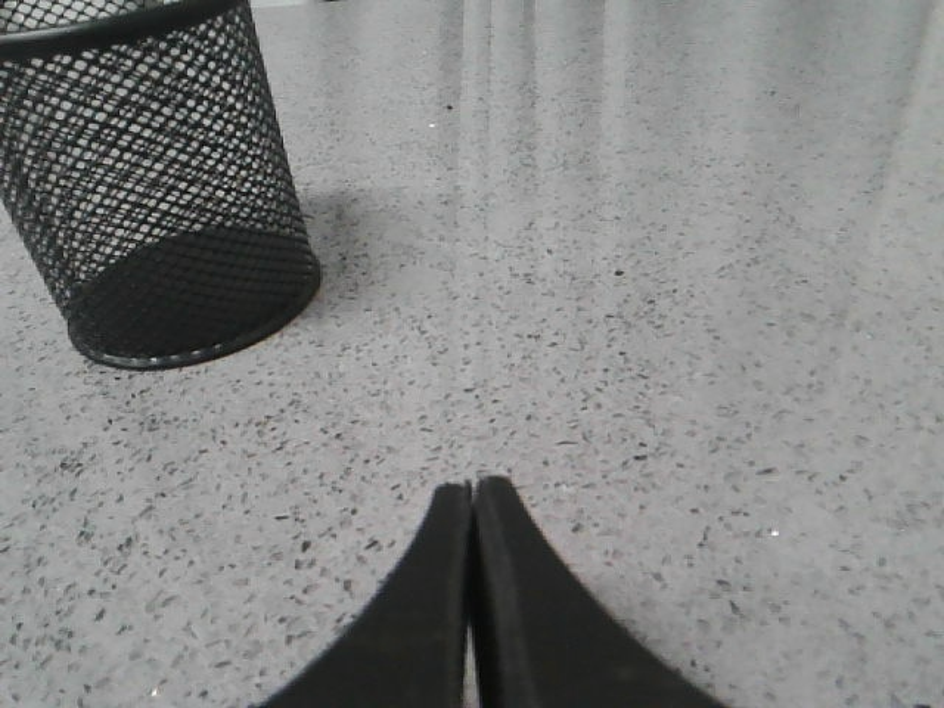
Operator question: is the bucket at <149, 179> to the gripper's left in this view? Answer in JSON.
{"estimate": true}
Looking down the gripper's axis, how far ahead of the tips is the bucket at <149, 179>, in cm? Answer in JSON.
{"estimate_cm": 9.5}
